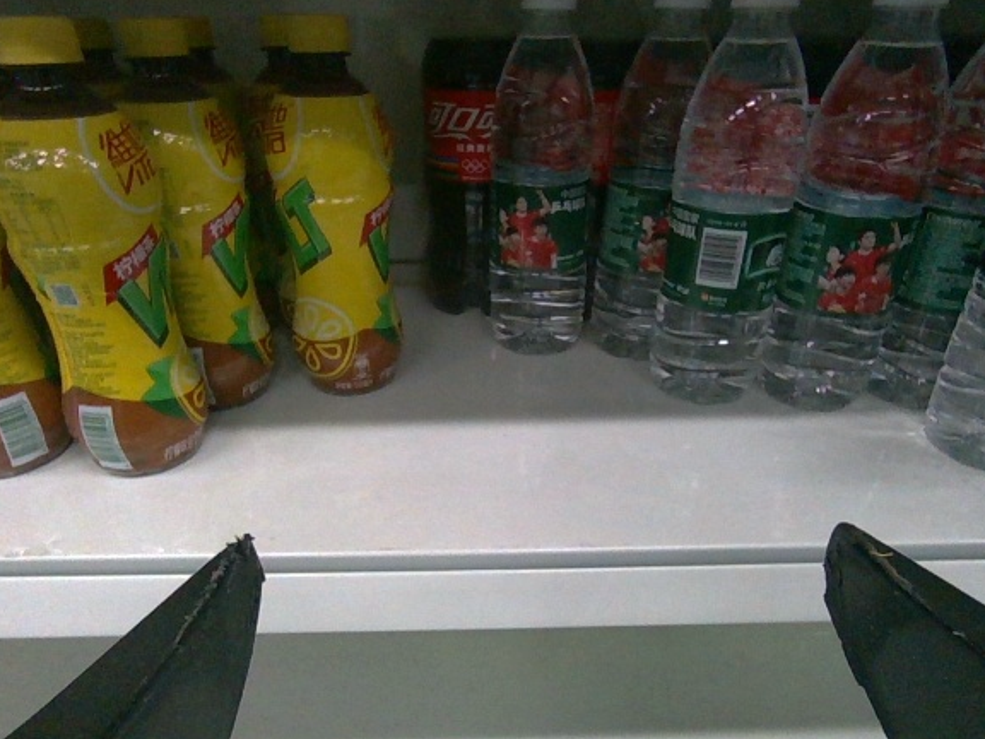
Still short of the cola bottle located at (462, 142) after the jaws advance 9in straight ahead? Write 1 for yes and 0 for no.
1

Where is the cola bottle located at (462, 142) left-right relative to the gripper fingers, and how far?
Should be 16mm to the left.

